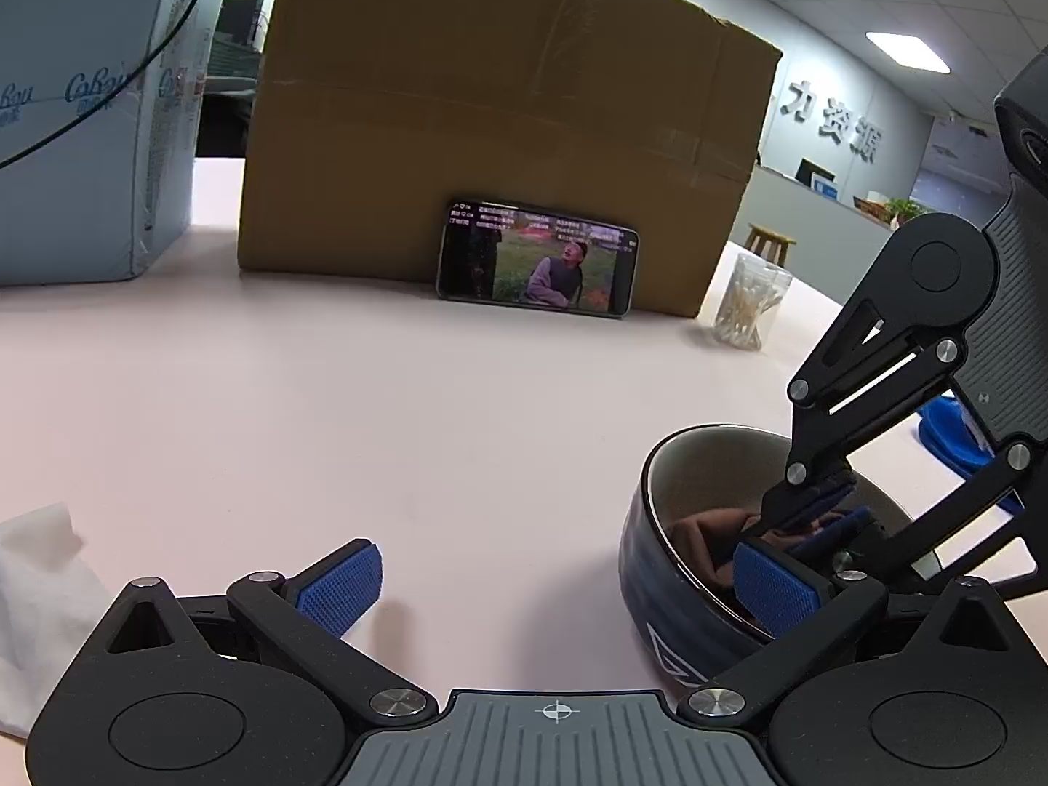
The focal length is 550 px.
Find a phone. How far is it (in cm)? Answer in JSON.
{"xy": [537, 259], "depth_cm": 41.5}
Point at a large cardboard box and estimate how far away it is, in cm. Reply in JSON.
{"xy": [500, 127], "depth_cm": 36.5}
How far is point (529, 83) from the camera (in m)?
0.352
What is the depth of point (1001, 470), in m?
0.106
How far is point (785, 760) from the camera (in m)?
0.048
